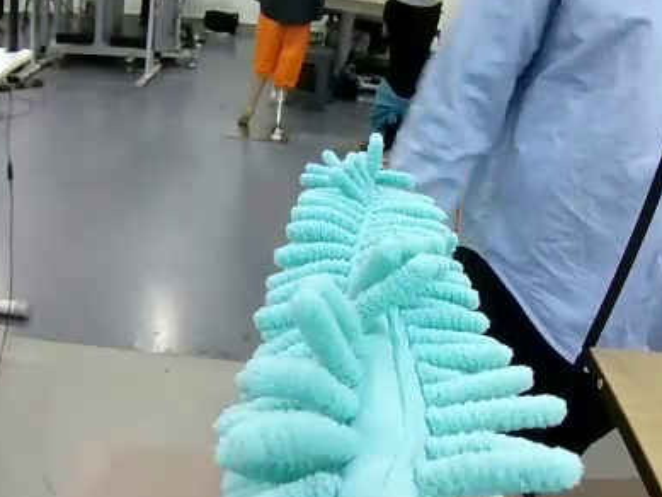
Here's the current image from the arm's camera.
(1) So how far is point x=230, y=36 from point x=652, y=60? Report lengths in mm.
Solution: 5415 millimeters or so.
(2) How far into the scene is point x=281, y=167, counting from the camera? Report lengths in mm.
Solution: Roughly 3136 millimeters from the viewpoint.
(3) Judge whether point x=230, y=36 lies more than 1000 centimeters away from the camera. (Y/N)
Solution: N
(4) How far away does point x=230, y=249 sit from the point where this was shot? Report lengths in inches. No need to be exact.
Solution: It's 96 inches away.
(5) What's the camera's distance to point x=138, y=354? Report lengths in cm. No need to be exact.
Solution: It's 182 centimeters away.
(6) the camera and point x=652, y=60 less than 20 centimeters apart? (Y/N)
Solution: N
